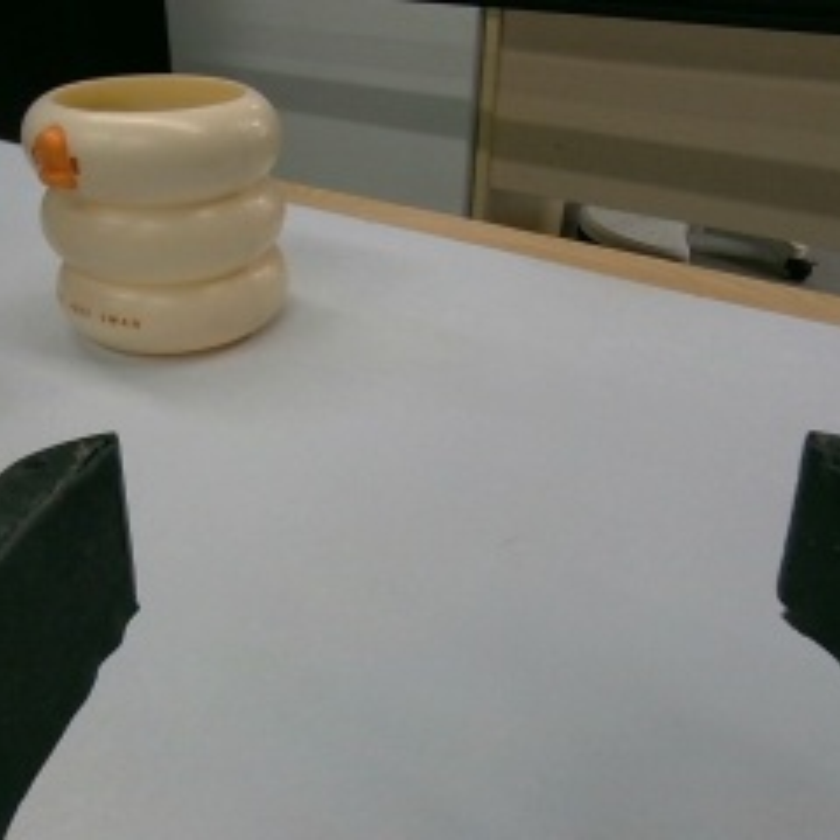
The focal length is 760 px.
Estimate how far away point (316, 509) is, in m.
0.25
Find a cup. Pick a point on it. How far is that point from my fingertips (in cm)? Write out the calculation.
Where the fingertips would meet: at (450, 463), depth: about 11.2 cm
Cup: at (152, 148), depth: about 27.5 cm
Ahead = object depth - fingertip depth = 27.5 - 11.2 = 16.3 cm
Right of the fingertips: about -9.5 cm
Down from the fingertips: about -10.5 cm
Total distance = sqrt(ahead^2 + right^2 + down^2) = sqrt(16.3^2 + (-9.5)^2 + (-10.5)^2) = 21.6 cm
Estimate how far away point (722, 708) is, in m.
0.19
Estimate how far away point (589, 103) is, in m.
1.35
